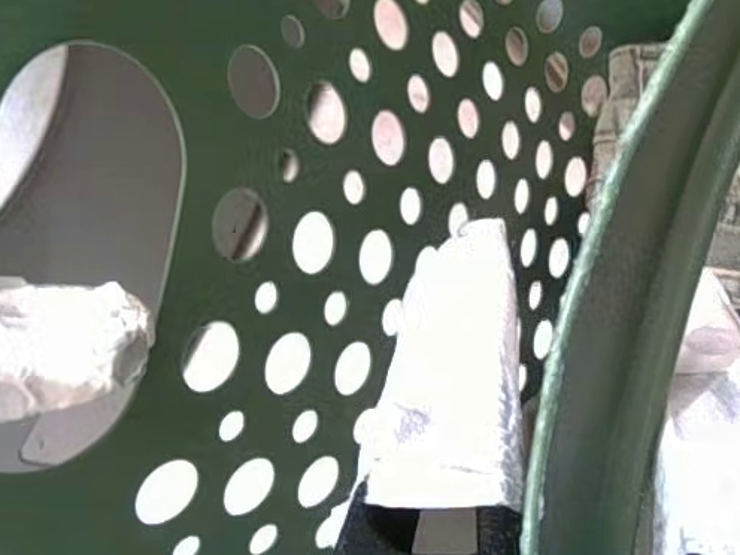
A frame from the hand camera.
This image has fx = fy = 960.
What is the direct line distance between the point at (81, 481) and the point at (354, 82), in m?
0.132 m
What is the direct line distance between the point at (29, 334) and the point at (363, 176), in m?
0.110 m
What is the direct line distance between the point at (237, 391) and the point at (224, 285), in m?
0.030 m
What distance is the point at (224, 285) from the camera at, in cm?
About 26.2 cm.
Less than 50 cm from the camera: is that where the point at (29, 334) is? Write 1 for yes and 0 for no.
1
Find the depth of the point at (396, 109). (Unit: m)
Estimated at 0.299 m.
